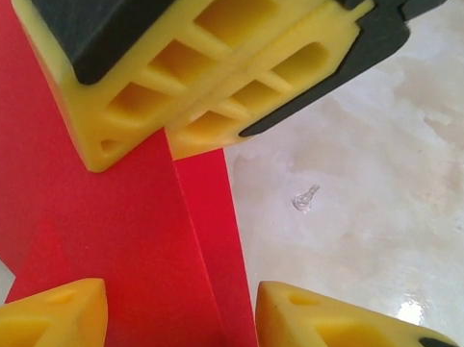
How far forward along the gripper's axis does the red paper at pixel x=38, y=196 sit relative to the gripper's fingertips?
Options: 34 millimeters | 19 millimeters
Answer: 19 millimeters
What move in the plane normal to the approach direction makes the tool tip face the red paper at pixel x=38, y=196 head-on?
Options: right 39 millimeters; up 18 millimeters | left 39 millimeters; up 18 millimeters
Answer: left 39 millimeters; up 18 millimeters
